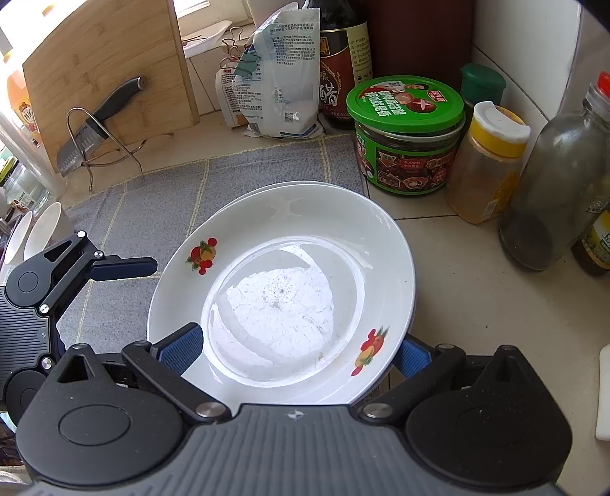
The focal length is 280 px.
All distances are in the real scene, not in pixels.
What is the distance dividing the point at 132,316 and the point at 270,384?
0.19m

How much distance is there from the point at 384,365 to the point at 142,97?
1.238 feet

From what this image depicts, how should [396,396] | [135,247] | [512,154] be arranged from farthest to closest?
[135,247], [512,154], [396,396]

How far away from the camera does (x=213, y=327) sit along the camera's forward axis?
0.569ft

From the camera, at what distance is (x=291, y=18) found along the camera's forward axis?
189 mm

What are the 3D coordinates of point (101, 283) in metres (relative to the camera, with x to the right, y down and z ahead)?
(-0.233, 0.026, 0.284)

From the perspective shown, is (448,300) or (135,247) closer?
(448,300)

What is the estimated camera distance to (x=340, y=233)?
173 mm

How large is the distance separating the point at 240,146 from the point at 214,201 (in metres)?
0.09

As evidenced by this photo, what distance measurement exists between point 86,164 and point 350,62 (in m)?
0.42

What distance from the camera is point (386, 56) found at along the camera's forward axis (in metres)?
0.22

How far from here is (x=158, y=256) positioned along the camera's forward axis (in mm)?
277

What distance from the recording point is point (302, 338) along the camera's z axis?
153 mm

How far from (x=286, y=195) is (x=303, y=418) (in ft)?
0.51

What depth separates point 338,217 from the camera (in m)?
0.17

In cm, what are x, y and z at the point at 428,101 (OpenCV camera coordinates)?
(10.9, -13.1, 18.7)

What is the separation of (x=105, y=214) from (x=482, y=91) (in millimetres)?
470

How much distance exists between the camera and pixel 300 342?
0.499ft

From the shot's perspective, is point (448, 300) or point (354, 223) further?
point (448, 300)

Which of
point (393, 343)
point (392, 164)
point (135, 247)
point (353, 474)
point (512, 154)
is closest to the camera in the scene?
point (353, 474)

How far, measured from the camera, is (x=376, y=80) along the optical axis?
0.23 metres

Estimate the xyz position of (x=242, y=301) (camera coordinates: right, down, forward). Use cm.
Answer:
(-3.3, 2.5, 17.7)

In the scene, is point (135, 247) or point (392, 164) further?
point (135, 247)
